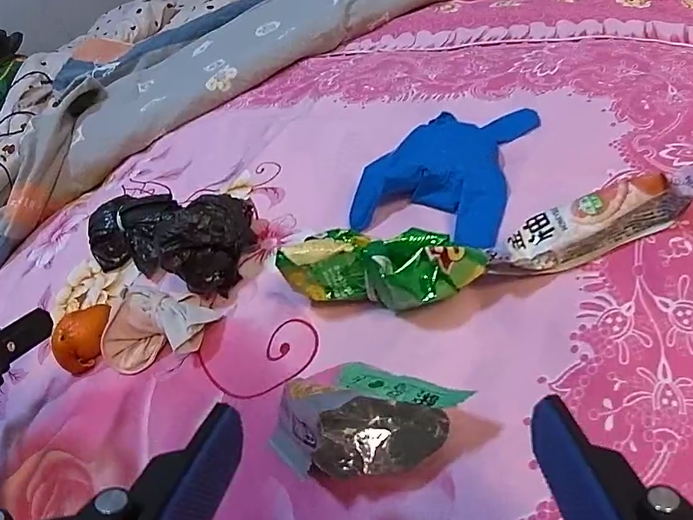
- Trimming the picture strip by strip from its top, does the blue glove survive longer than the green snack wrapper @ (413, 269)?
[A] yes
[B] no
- B
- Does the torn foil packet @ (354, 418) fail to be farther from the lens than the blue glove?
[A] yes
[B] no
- A
